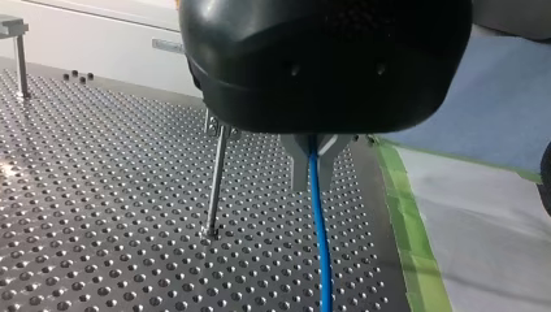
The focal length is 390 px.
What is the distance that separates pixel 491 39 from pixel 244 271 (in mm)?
1055

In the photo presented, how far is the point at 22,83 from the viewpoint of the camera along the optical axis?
594mm

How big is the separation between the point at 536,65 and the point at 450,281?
0.855m

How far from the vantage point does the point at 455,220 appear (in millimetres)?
533

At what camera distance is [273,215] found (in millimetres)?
452

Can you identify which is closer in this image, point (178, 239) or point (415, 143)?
point (178, 239)

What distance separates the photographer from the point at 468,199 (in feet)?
1.974

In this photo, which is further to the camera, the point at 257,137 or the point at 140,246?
the point at 257,137

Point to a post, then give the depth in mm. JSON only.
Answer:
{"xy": [216, 181], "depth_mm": 375}

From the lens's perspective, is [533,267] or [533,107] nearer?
[533,267]

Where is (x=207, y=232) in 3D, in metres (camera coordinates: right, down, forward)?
(-0.073, 0.064, 0.395)

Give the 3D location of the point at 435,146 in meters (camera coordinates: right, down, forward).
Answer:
(0.337, -0.048, 0.855)

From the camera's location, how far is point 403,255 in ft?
1.429

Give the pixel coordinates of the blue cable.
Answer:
(319,220)

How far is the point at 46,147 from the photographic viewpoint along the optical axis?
0.484 m

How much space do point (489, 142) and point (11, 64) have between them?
95.6 cm

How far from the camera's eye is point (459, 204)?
0.580 m

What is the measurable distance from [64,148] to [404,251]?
0.424 m

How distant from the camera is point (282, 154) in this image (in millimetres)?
613
